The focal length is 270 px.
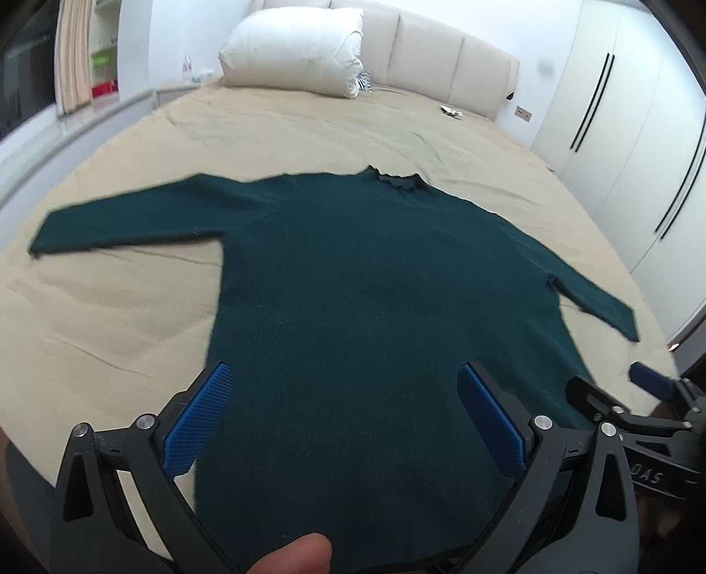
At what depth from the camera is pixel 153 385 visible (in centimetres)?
20.6

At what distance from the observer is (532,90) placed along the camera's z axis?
4.747 ft

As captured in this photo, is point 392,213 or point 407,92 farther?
point 407,92

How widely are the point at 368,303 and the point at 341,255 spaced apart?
3.16 inches

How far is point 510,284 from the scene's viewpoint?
0.390 m

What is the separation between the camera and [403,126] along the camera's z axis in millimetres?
890

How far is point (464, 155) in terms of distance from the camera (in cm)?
81.0

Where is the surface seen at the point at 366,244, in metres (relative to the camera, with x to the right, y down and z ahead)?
(0.019, -0.059, 0.385)

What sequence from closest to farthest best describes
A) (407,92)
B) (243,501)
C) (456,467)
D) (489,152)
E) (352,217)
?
1. (243,501)
2. (456,467)
3. (352,217)
4. (489,152)
5. (407,92)

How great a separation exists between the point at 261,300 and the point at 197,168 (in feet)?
1.230

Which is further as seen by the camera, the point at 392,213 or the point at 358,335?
the point at 392,213

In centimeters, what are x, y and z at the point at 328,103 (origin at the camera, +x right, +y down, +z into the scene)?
(-9.4, -74.0, 92.7)

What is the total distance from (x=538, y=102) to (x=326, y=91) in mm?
1927

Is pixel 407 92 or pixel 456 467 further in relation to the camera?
pixel 407 92

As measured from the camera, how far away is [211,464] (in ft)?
0.565

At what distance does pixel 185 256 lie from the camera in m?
0.316

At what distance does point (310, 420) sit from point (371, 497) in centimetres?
9.0

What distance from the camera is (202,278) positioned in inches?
11.87

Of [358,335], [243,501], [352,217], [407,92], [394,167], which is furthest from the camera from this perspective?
[407,92]

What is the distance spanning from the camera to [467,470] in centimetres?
20.6

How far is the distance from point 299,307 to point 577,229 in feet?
3.137

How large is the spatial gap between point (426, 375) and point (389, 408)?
0.057 metres

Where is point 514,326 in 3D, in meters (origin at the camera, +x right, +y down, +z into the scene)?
(0.230, 0.056, 0.337)
